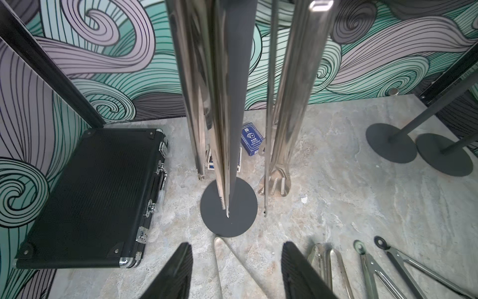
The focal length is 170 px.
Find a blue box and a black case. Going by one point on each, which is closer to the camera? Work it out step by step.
Blue box: pixel (251, 137), depth ≈ 50.7 cm
Black case: pixel (88, 231), depth ≈ 33.6 cm
Comparison: 33.6 < 50.7
Closer to the camera: black case
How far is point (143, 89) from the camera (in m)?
0.503
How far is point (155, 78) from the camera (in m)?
0.483
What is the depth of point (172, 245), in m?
0.380
